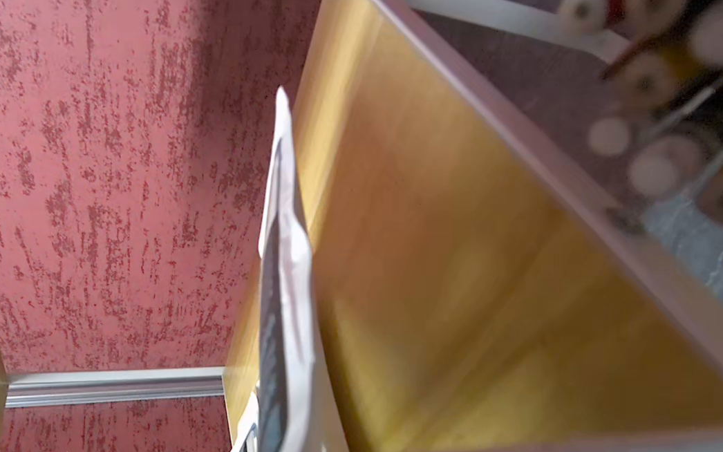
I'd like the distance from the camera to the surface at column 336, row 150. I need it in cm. 20
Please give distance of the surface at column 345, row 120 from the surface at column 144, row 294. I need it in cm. 53
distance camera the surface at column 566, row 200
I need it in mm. 104
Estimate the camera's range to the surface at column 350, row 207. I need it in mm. 181
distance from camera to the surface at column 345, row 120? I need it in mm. 191
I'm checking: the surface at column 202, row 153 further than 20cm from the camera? yep
